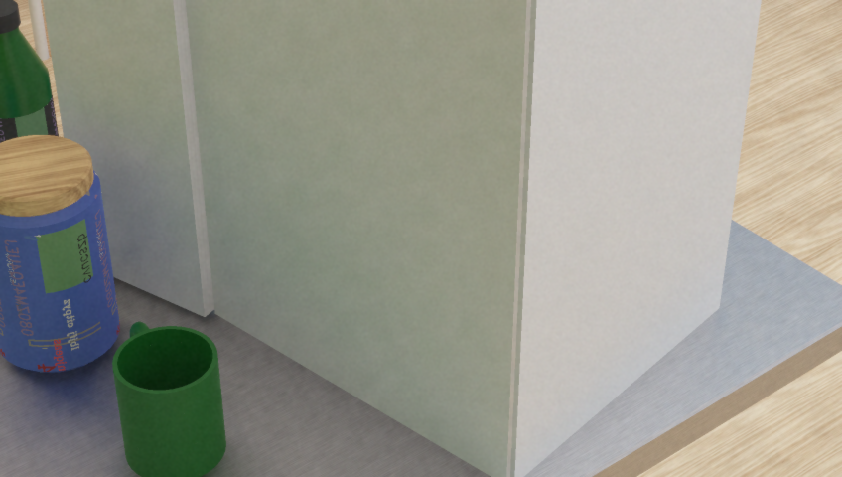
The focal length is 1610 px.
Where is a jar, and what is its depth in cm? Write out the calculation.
Pixel: (54, 256)
Opposite edges: (60, 137), (60, 371)
Span in pixels = 371 - 137 = 234 px
Real span ~ 16.0 cm
Depth = focal length * real span / span in pixels = 1610 * 16.0 / 234 = 110.1 cm
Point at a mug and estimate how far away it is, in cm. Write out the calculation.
Pixel: (173, 416)
Opposite edges: (118, 404), (221, 394)
Span in pixels = sqrt((221 - 118)**2 + (404 - 394)**2) = 103 px
Real span ~ 6.4 cm
Depth = focal length * real span / span in pixels = 1610 * 6.4 / 103 = 100.0 cm
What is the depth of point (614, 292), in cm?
102.5
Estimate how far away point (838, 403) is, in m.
2.033
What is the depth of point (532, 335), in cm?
96.2
